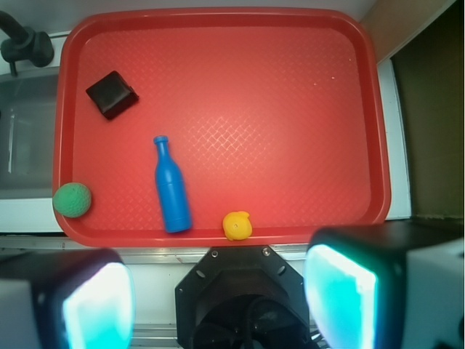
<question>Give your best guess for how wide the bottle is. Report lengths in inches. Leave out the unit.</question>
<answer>1.2</answer>
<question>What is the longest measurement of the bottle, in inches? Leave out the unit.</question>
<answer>4.5</answer>
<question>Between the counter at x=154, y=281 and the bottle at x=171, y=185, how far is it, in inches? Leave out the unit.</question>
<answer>4.8</answer>
